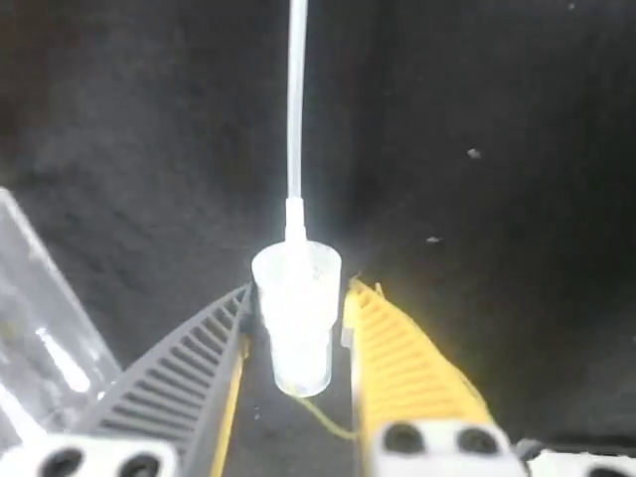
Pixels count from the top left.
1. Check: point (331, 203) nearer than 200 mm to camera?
yep
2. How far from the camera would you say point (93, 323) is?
16.4 cm.
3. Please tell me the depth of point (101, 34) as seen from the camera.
Maybe 12.7 cm.
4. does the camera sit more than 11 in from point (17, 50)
nope
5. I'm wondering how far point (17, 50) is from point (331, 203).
Roughly 10.1 cm.
